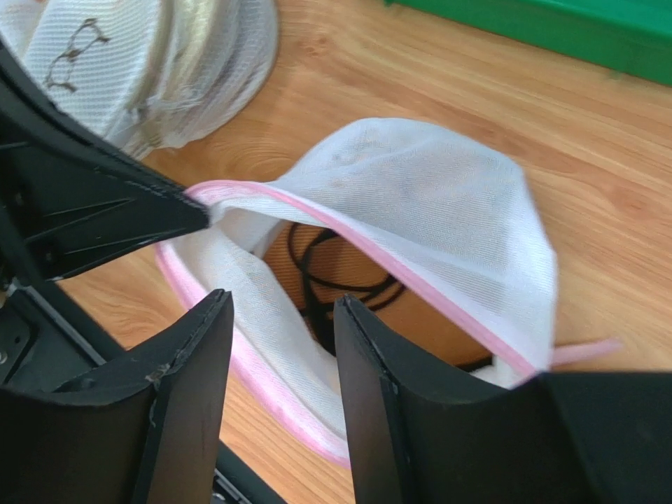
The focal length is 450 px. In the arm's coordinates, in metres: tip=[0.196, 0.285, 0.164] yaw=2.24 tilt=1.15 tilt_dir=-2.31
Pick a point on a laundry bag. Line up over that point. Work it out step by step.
Laundry bag: pixel (420, 194)
Spot straight below the gripper: (367, 329)
Error right in the image: about 0.042 m
Error up in the image: about 0.063 m
Image right, in the arm's axes = (cos(yaw), sin(yaw)) = (cos(2.24), sin(2.24)) = (-0.620, 0.784)
Image up, in the arm's axes = (-sin(yaw), cos(yaw)) = (-0.784, -0.620)
Move = error right * image right + error up * image up = 0.042 * (-0.620, 0.784) + 0.063 * (-0.784, -0.620) = (-0.075, -0.006) m
Goal = tip + move = (0.196, 0.285) + (-0.075, -0.006) = (0.121, 0.279) m
Distance to move = sqrt((-0.075)^2 + (-0.006)^2) = 0.075 m
Lined up to begin with (within 0.02 m)? 0.075 >= 0.02, so no
